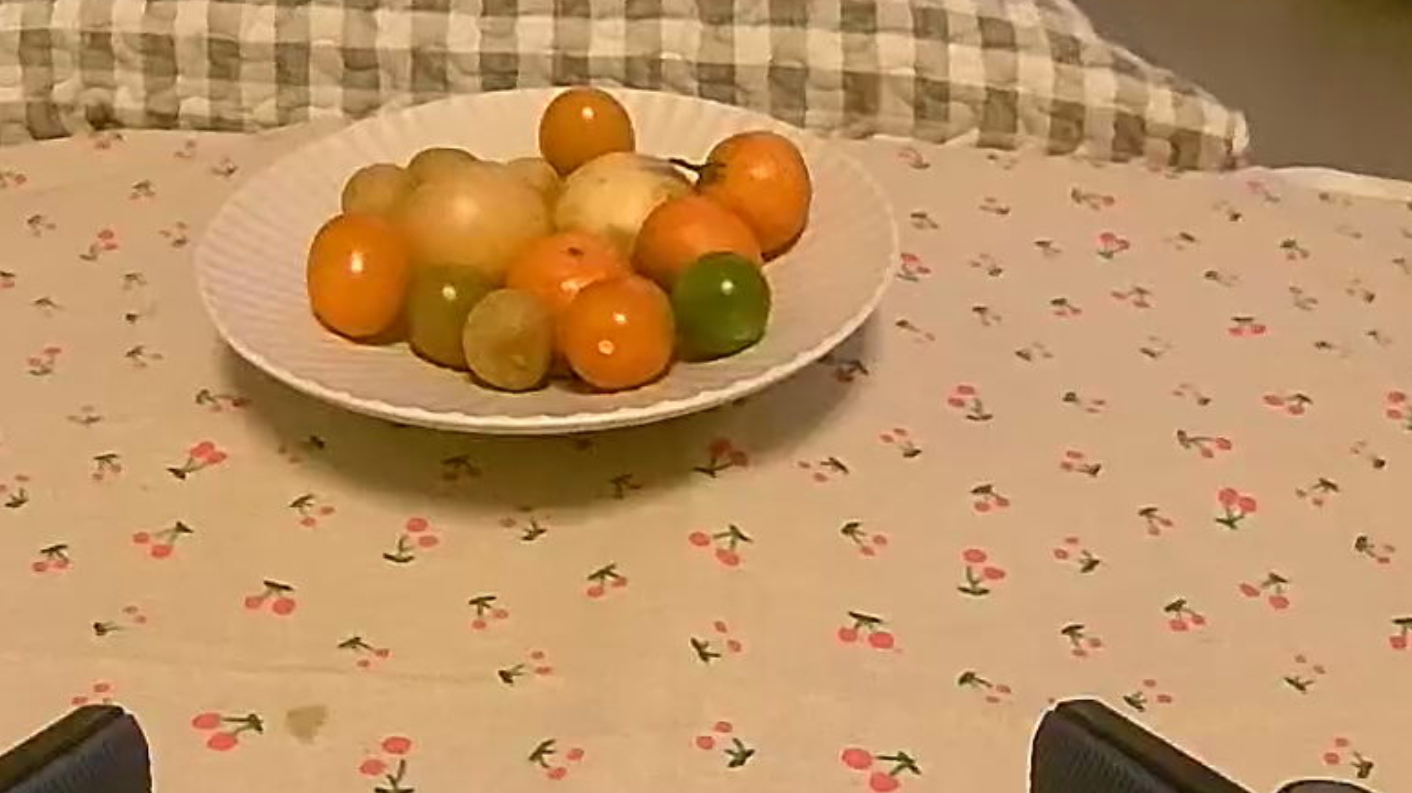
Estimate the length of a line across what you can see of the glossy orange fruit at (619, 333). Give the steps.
Actual size ≈ 3.0 cm
Opposite edges: (559, 338), (672, 330)
Apparent size = sqrt((672 - 559)^2 + (338 - 330)^2) = 113 px
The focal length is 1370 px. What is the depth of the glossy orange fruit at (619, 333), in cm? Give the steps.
Distance from the camera = focal length * actual size / apparent size = 1370 * 3.0 / 113 = 36.4 cm
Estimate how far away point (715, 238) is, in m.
0.384
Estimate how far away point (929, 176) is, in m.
0.518
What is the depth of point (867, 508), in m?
0.363
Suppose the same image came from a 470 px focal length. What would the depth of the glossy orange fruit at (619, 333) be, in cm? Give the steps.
Distance from the camera = focal length * actual size / apparent size = 470 * 3.0 / 113 = 12.5 cm
